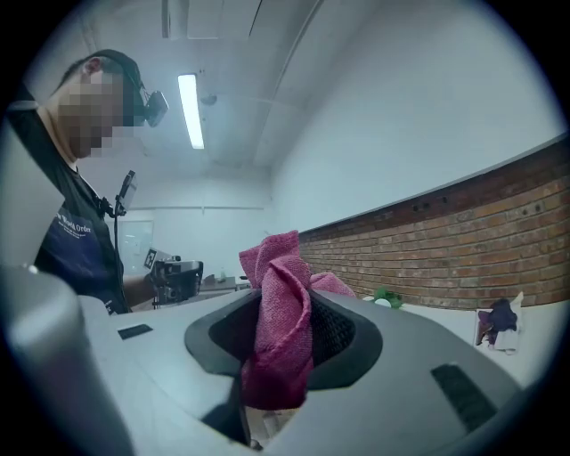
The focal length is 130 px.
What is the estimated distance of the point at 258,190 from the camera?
302.7cm

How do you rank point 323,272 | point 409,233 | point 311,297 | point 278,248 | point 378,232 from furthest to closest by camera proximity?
point 323,272
point 378,232
point 409,233
point 278,248
point 311,297

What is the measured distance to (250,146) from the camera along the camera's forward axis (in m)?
2.375

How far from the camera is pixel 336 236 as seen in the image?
1.411 meters

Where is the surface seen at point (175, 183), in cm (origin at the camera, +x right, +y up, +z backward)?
(-235.7, 90.9, -242.3)

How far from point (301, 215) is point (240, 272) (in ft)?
5.631

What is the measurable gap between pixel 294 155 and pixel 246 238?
6.021ft

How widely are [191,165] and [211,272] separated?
2.428 meters

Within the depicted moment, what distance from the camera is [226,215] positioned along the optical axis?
2.701m

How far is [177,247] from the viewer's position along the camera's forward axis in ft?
7.450

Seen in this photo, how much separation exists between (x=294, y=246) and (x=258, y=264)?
0.035 meters

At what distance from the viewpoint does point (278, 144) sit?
2359mm

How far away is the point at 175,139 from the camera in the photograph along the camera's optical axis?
6.919 ft

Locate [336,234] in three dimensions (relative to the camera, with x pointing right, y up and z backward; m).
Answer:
(0.569, -0.100, -1.411)

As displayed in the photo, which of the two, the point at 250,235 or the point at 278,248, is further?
the point at 250,235

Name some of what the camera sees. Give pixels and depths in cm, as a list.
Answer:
- pink cloth [282, 321]: 8.4 cm

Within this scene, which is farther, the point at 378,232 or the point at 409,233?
the point at 378,232

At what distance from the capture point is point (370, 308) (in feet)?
0.210
